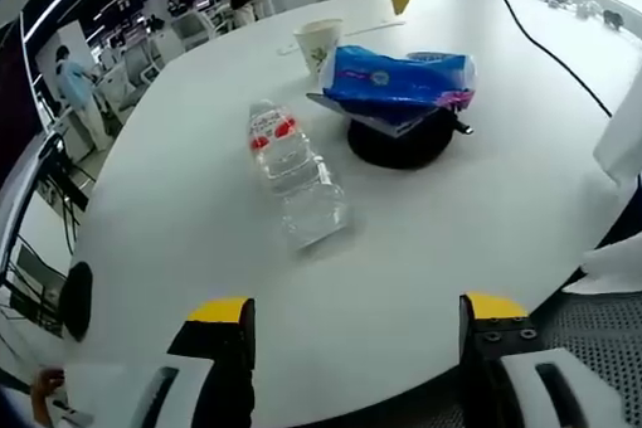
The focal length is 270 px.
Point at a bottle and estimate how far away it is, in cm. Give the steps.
Location: (296, 173)
Opposite edges: (265, 181), (321, 157)
Size in pixels = √((321 − 265)² + (181 − 157)²) = 61 px
Physical size ≈ 4.6 cm
Depth = focal length × physical size ÷ size in pixels = 270 × 4.6 ÷ 61 = 20.4 cm
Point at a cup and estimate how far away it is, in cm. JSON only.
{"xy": [319, 37], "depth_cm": 31.8}
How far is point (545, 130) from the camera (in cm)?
24.3
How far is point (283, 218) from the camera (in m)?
0.218
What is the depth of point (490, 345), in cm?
6.3
